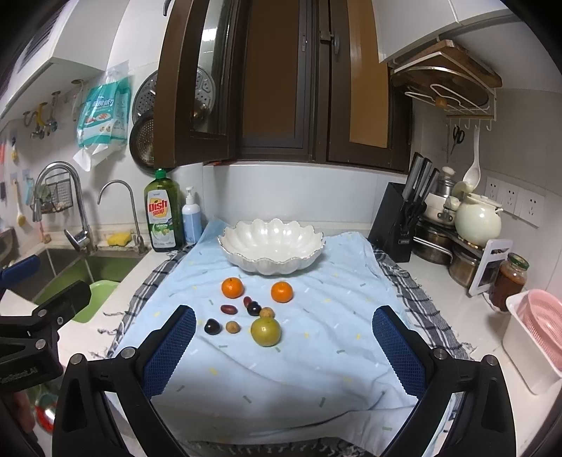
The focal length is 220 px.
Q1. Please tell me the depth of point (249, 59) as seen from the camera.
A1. 60.1 centimetres.

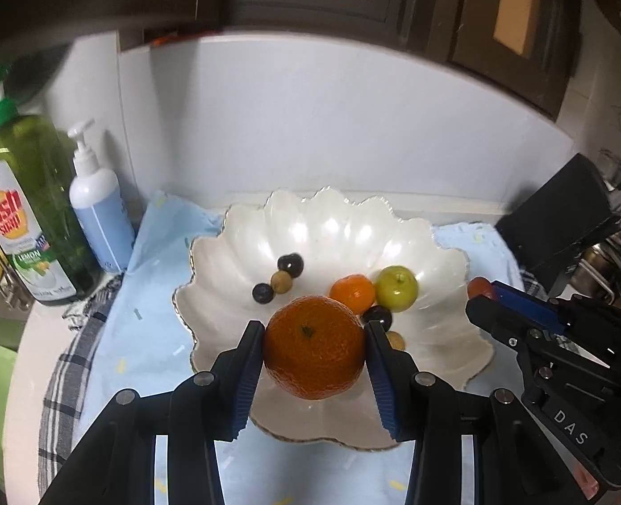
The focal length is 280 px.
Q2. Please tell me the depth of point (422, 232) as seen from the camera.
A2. 30.3 centimetres.

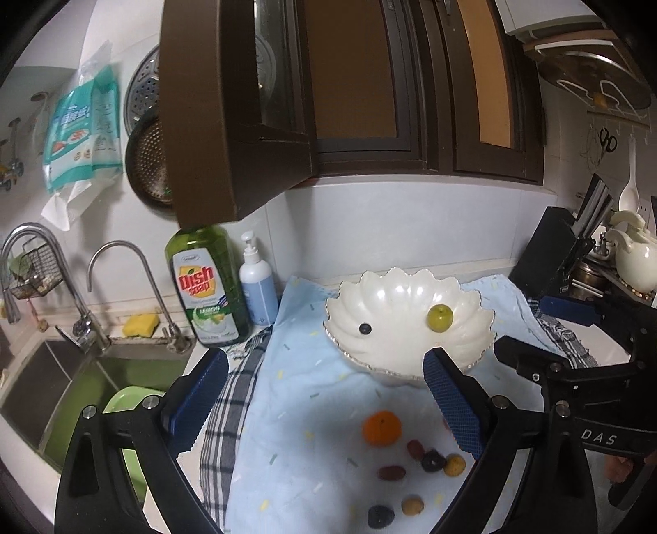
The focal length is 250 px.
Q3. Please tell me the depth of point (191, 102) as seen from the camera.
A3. 12.2 centimetres.

